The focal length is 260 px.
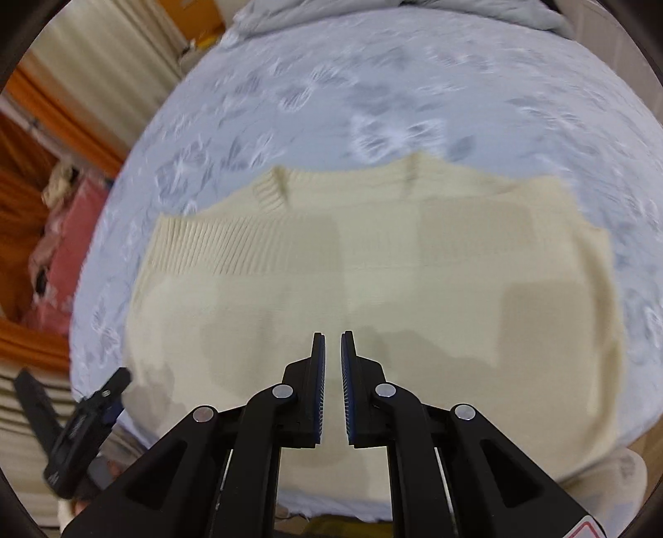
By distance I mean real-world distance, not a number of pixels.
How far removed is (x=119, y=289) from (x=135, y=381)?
15.5 cm

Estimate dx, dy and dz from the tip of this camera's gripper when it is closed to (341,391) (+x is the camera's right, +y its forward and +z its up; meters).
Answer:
(0.005, 0.040, -0.043)

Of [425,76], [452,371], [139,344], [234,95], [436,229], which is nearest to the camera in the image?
[452,371]

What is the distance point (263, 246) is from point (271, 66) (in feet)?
1.66

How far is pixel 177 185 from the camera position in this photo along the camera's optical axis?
326 mm

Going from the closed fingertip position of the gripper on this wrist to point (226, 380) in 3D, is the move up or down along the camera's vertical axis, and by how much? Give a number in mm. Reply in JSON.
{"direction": "down", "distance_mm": 43}

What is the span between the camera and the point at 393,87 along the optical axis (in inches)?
11.15

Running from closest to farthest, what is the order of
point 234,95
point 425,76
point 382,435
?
point 382,435, point 425,76, point 234,95

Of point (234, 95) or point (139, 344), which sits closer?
point (139, 344)

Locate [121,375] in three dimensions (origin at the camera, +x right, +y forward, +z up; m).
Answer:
(-0.202, 0.170, -0.092)

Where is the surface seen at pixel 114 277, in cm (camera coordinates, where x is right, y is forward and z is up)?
(-36.0, 30.9, 0.2)

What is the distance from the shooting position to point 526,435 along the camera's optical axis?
4.16 inches

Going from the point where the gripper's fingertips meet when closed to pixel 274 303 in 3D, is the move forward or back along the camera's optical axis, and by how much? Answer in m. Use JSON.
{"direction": "forward", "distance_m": 0.057}

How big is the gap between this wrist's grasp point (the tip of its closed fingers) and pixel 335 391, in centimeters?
6.0

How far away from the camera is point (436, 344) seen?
0.15 meters

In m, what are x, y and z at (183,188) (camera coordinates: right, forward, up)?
(-0.220, 0.317, 0.133)

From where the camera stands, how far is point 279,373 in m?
0.17

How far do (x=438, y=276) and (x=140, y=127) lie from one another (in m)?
1.69

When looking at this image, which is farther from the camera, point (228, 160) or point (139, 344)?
point (228, 160)

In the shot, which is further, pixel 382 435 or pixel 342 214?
pixel 342 214

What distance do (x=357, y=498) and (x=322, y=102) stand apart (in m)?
0.45

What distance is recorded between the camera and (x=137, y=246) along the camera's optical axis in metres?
0.31

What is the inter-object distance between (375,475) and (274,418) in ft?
0.48

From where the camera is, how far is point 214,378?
180 mm

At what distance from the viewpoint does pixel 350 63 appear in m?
0.34

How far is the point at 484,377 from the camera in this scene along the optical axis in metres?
0.13

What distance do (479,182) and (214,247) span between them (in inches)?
9.76
